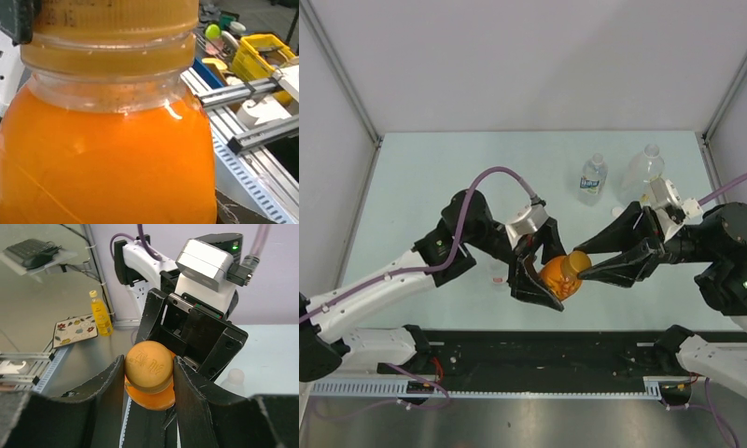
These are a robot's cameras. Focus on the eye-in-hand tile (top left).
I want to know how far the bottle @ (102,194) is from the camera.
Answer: That's 8.0cm.
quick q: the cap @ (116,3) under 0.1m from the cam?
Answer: yep
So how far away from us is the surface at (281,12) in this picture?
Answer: That's 361.9cm.
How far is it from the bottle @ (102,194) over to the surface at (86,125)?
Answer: Approximately 1.5cm.
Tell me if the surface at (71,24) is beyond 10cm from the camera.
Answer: nope
